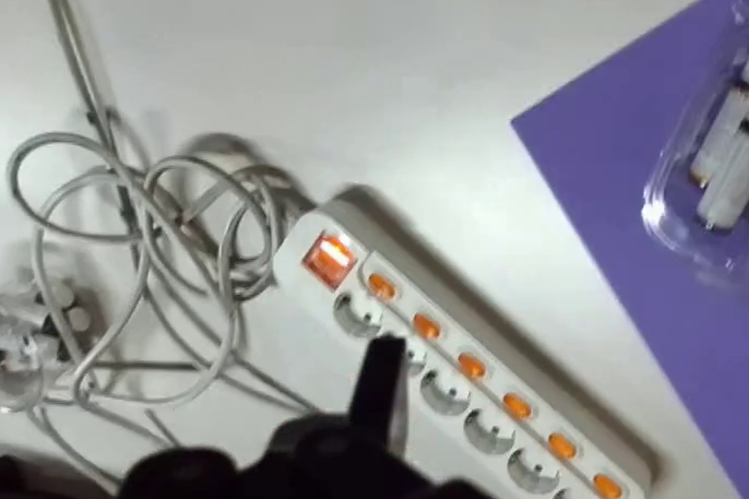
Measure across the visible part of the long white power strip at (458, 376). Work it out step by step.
Actual span ≈ 8.2 cm
Endpoints: (426, 412), (500, 332)
Span in the image = sqrt((500 - 426)^2 + (412 - 332)^2) = 109 px
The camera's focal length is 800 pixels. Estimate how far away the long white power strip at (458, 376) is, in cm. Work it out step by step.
Distance from the camera = focal length * actual span / span in the image = 800 * 8.2 / 109 = 60.2 cm
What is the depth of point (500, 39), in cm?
50.7
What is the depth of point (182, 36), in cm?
58.4
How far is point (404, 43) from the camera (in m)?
0.529
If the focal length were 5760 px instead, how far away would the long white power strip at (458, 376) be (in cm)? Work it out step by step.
Distance from the camera = focal length * actual span / span in the image = 5760 * 8.2 / 109 = 433.3 cm
